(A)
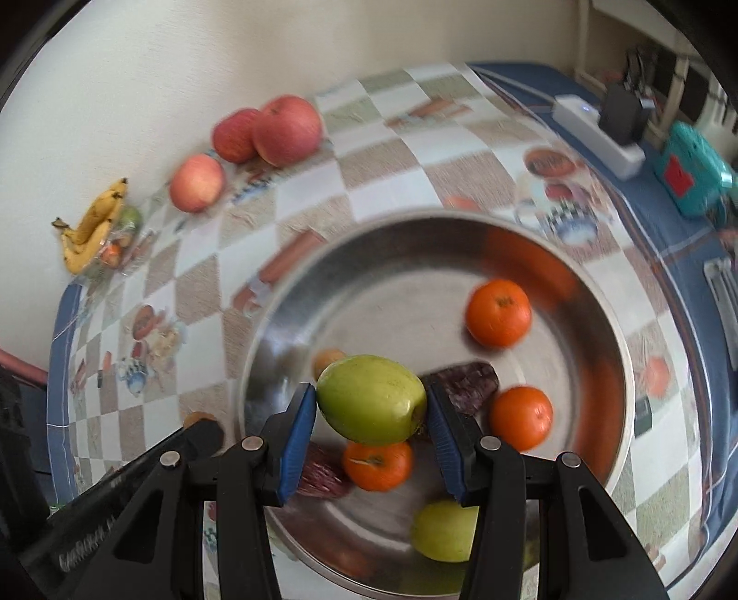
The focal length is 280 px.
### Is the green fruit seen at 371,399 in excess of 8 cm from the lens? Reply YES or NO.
YES

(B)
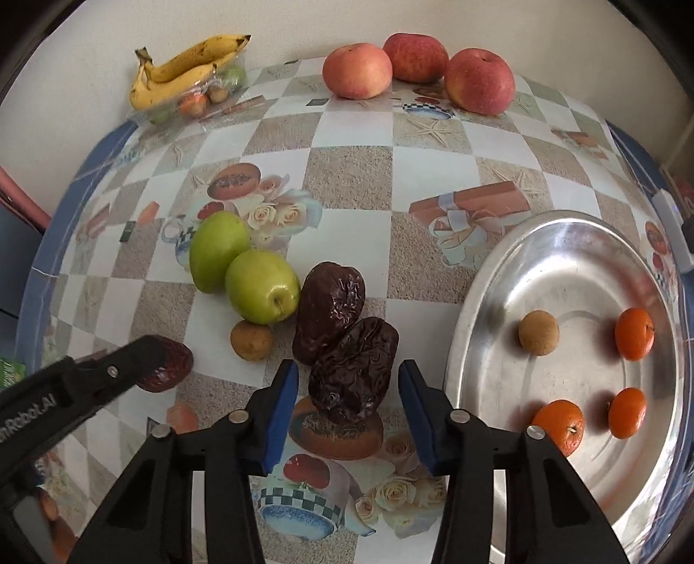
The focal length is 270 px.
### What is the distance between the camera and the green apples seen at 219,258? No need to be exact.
14 cm

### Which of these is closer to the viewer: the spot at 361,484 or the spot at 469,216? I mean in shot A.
The spot at 361,484

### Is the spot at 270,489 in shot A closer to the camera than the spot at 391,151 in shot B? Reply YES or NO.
YES

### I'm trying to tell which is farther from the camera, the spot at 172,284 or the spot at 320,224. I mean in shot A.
The spot at 172,284

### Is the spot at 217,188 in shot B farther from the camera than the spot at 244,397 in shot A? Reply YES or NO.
YES

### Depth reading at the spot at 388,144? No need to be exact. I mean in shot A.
23 cm

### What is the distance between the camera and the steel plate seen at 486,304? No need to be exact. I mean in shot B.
12 cm

